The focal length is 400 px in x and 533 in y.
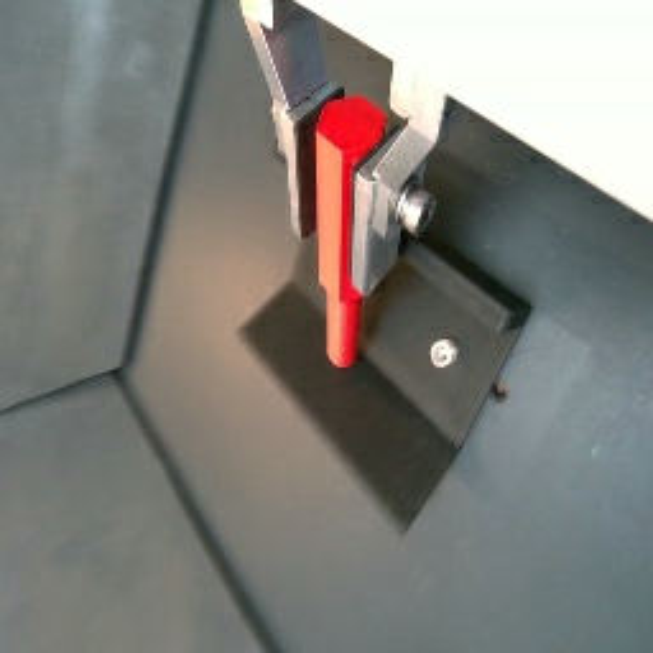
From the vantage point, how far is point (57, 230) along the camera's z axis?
0.325m

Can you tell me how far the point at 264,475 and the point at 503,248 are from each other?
185mm

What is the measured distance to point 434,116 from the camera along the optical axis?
0.099 metres

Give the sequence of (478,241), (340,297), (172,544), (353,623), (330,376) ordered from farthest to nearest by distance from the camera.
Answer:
1. (172,544)
2. (353,623)
3. (330,376)
4. (478,241)
5. (340,297)

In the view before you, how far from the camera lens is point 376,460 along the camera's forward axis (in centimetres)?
18.4

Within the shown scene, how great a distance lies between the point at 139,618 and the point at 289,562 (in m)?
0.121

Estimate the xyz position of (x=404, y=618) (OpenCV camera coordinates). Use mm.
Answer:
(46, 118, 212)

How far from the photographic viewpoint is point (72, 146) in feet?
1.001

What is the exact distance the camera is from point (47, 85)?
0.956 ft

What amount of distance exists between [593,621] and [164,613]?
0.263 meters

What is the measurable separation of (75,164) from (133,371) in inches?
5.54

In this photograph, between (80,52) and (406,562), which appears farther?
(80,52)

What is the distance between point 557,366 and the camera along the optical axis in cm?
16.5

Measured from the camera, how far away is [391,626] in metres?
0.217

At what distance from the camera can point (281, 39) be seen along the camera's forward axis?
0.381ft

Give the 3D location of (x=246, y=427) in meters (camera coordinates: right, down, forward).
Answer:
(-0.052, 0.054, 0.280)

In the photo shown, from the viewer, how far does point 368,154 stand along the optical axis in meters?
0.117

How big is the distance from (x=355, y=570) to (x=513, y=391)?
4.71 inches

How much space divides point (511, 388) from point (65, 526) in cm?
34.2

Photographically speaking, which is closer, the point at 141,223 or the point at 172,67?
the point at 172,67

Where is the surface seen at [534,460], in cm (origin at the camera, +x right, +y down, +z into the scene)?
(9.3, 4.4, 17.2)

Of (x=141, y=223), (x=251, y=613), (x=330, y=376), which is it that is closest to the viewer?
(x=330, y=376)

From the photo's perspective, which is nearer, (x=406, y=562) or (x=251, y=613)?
(x=406, y=562)
